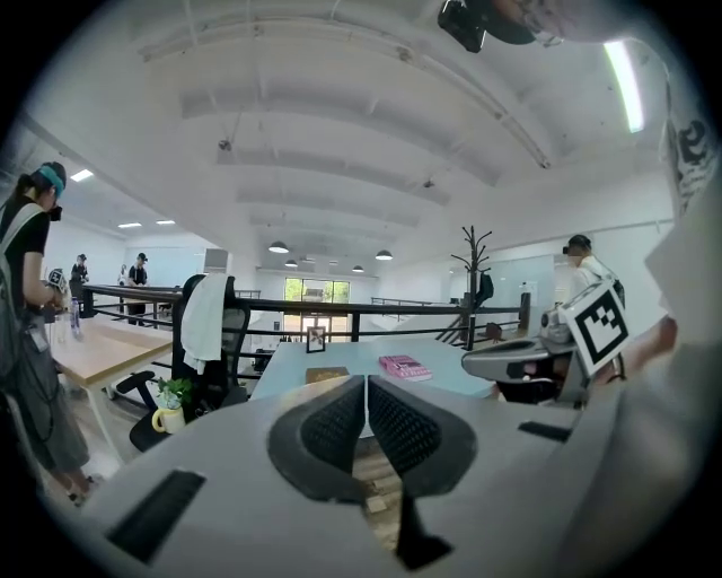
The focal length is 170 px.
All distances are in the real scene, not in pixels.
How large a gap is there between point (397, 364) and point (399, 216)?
508.2 centimetres

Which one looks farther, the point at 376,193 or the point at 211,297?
the point at 376,193

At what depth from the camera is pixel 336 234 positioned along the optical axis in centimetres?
573.5

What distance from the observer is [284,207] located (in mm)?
4425

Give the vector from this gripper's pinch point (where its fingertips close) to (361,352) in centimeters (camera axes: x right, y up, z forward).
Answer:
(-2.3, -32.2, 87.4)

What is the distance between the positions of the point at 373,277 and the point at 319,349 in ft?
20.911

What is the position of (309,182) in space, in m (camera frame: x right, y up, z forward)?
(-1.323, 2.634, 3.634)

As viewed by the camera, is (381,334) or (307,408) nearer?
(307,408)

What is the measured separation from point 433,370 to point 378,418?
78.9cm

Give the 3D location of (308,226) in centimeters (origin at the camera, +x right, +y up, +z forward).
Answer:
(-188.5, 217.6, 542.5)

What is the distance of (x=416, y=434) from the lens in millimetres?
61

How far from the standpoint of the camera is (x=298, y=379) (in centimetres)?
60.1

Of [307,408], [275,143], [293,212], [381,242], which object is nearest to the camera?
[307,408]

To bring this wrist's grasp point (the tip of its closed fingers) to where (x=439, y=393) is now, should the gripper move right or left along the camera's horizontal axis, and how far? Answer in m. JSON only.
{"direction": "right", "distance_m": 0.030}

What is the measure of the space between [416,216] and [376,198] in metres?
1.481

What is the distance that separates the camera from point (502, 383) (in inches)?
5.84

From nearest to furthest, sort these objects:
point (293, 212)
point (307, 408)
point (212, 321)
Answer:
point (307, 408)
point (212, 321)
point (293, 212)

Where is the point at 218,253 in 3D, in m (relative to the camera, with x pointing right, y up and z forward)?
(-4.870, 1.233, 4.598)

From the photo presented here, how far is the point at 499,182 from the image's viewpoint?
2772mm

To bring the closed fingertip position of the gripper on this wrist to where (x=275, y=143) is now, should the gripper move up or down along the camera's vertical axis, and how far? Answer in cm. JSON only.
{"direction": "up", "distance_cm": 282.9}

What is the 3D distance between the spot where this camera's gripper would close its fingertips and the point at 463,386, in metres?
0.679

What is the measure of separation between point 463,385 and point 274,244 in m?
4.823

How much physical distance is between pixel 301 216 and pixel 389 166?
3.141 metres

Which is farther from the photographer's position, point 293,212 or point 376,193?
point 293,212

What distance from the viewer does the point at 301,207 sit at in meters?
4.351

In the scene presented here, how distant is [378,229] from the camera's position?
573.8cm

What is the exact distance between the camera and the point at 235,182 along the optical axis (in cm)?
324.3
